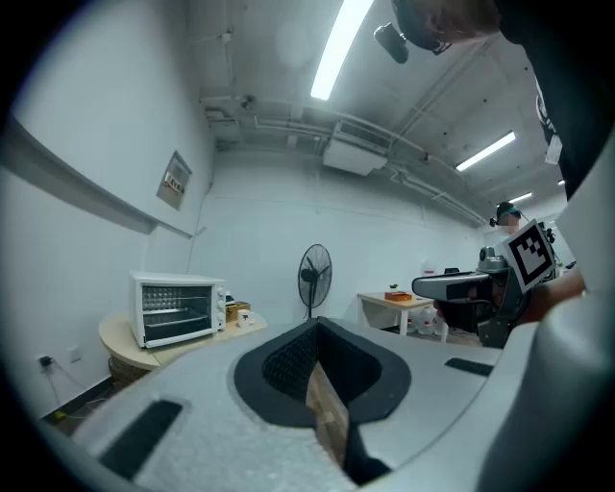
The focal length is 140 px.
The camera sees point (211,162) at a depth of 1.90 m.
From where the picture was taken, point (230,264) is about 1.87 m away.
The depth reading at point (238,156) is 2.13 m.
